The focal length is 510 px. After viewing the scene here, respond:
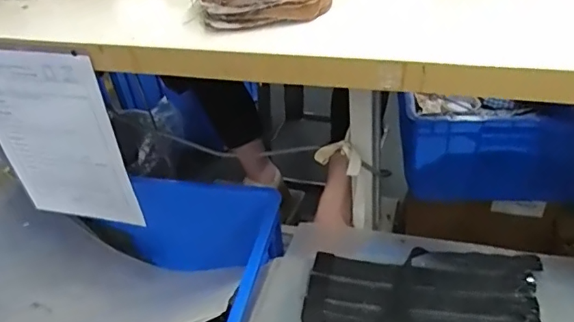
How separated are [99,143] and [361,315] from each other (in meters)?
0.451

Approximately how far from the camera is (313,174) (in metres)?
1.409

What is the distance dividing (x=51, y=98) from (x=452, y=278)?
24.52 inches

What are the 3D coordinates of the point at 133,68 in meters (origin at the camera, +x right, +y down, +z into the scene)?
(-0.195, -0.118, 0.653)

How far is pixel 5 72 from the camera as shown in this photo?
29.19 inches

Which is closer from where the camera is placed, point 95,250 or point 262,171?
point 95,250

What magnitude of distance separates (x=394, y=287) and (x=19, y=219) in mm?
728

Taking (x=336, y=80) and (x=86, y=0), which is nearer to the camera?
(x=336, y=80)

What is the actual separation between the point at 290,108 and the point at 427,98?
25.94 inches

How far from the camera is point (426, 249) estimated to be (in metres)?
0.747

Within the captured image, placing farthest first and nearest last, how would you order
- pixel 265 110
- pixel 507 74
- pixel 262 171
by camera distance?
pixel 265 110
pixel 262 171
pixel 507 74

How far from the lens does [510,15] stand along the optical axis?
1.026 metres

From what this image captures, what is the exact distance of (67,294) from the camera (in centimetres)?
91.1

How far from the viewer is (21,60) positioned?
71.0cm

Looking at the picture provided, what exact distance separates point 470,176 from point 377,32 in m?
0.360

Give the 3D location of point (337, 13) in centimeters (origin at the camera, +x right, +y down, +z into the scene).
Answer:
(10.3, -30.2, 103.5)

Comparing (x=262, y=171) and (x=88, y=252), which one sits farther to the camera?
(x=262, y=171)

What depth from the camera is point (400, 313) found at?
667 millimetres

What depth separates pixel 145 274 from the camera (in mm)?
1003

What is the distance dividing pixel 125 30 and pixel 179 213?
36.2 cm

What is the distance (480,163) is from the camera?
0.950 metres

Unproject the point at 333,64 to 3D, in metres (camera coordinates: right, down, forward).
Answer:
(0.051, -0.106, 0.554)

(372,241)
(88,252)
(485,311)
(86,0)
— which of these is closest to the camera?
(485,311)
